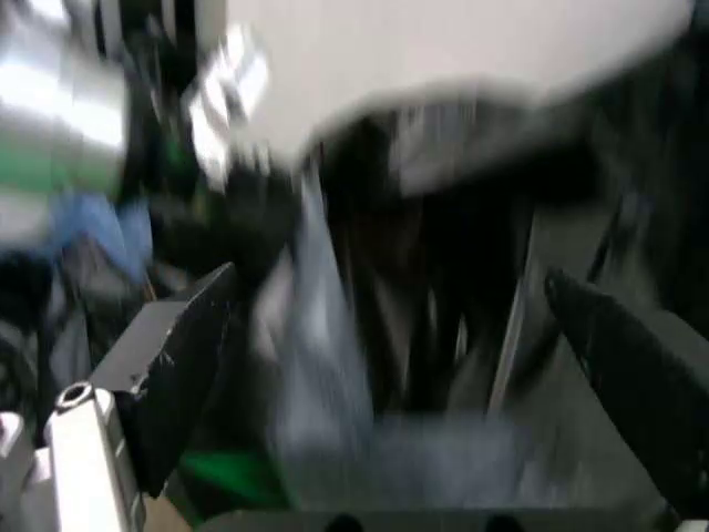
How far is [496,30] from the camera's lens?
0.42m

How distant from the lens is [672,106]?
32.3 cm

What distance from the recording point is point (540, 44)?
39.6cm

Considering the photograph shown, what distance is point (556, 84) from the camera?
39.3 cm

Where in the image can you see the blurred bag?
[366,334]

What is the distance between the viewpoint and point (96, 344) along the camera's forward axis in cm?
48.9

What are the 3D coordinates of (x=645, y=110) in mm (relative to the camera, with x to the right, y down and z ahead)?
(277, -112, 333)

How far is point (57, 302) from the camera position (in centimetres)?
50.8

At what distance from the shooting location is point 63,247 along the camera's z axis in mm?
593

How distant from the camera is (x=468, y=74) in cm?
45.4

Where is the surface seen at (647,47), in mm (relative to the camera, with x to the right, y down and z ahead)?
(284, -159, 339)
